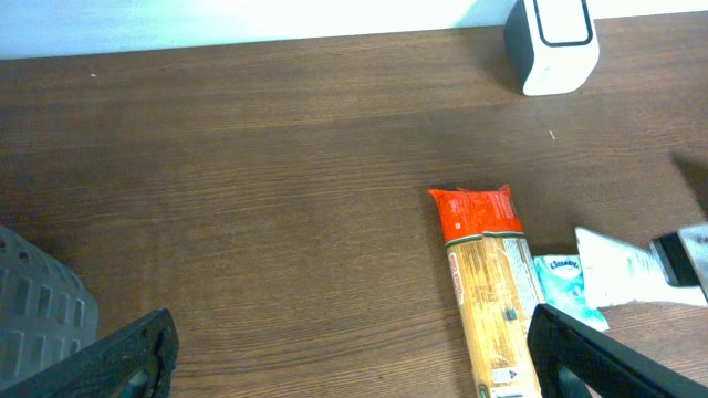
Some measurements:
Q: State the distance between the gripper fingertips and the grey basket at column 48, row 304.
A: 10.6 inches
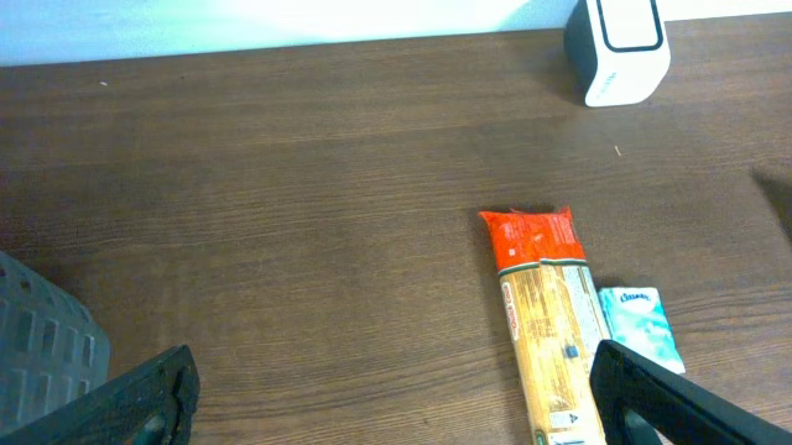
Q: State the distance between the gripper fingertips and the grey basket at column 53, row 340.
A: 11.0 inches
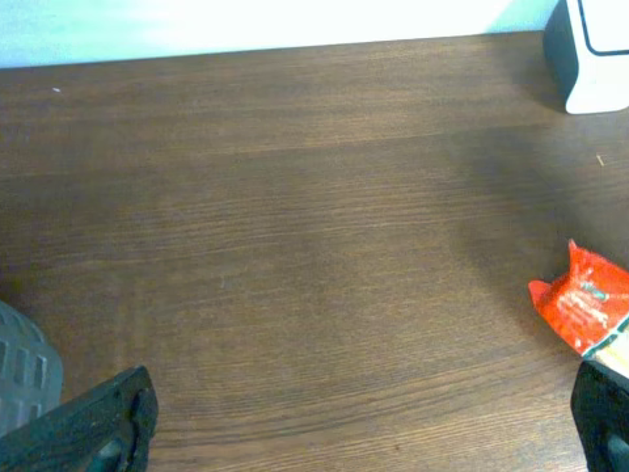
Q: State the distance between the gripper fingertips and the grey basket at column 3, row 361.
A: 11.0 inches
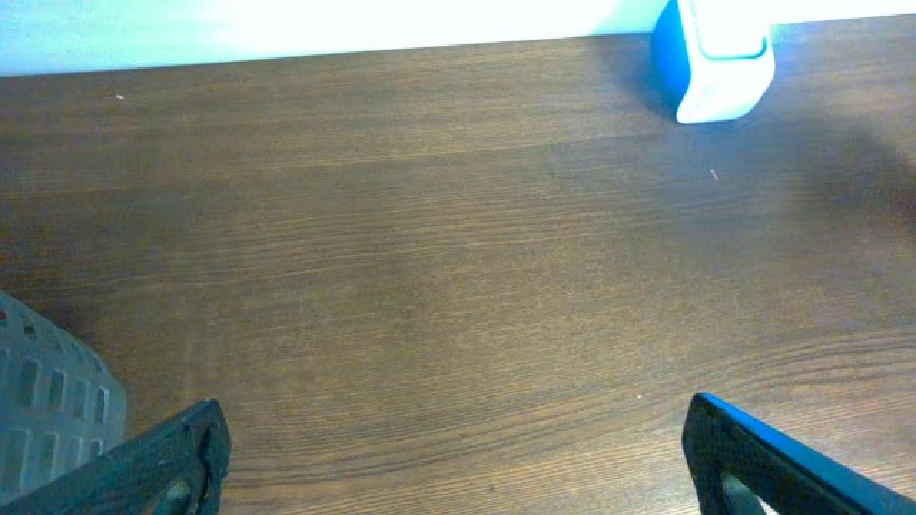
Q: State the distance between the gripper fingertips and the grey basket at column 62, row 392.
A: 11.0 inches
